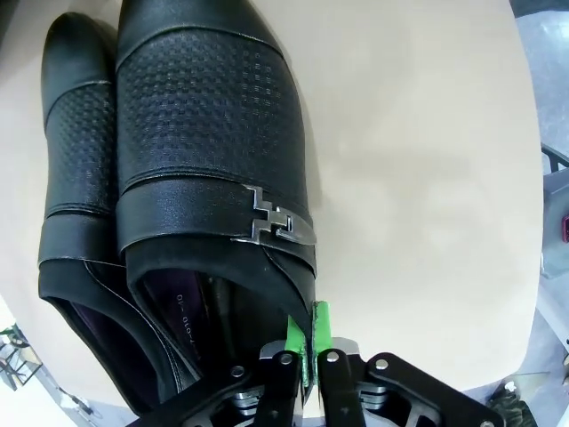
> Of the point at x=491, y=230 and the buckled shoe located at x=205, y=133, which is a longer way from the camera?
The point at x=491, y=230.
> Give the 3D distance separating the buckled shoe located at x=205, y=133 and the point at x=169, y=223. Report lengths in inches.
1.4 in.
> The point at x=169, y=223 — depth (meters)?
0.102 m.
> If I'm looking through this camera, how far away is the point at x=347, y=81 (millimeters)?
167 mm.
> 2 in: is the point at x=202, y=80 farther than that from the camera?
Yes.
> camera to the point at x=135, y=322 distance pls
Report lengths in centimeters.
13.3 cm.
